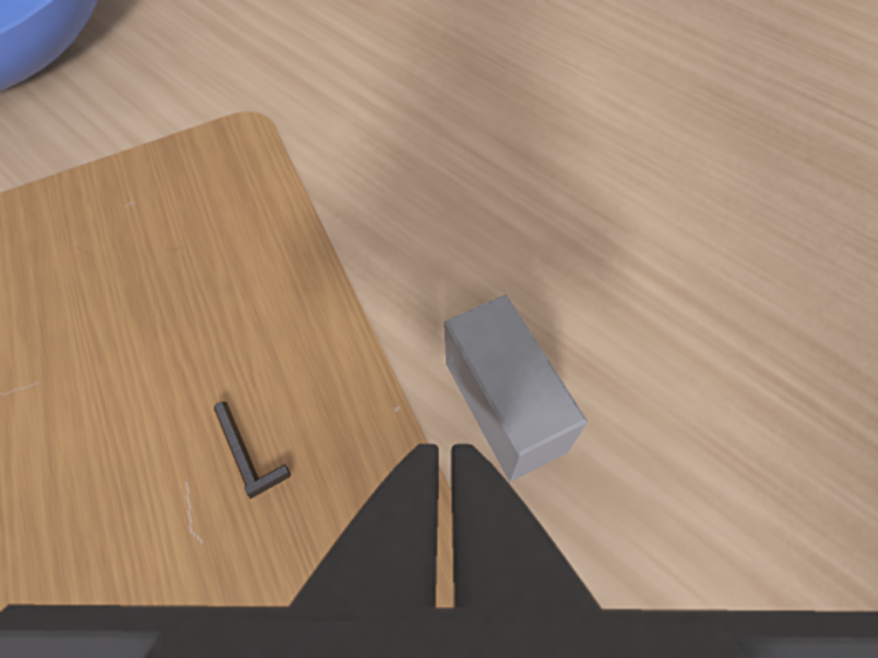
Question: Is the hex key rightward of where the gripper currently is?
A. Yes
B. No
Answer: B

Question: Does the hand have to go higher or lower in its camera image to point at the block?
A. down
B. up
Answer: B

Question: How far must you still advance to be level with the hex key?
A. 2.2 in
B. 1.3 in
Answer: B

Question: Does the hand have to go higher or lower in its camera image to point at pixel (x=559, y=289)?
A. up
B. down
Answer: A

